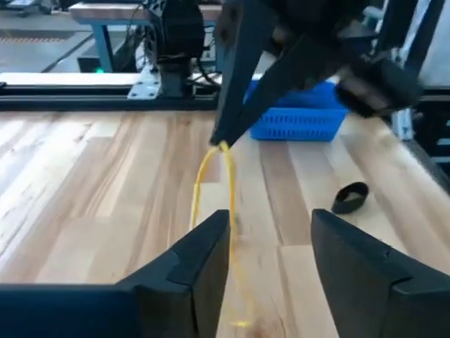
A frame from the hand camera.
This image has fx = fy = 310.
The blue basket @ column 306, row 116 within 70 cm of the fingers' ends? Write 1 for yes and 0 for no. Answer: 1
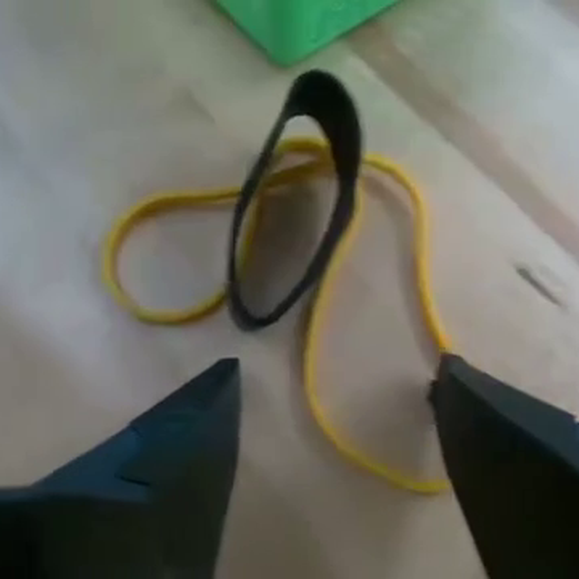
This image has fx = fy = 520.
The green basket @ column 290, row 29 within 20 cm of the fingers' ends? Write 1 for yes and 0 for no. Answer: 1
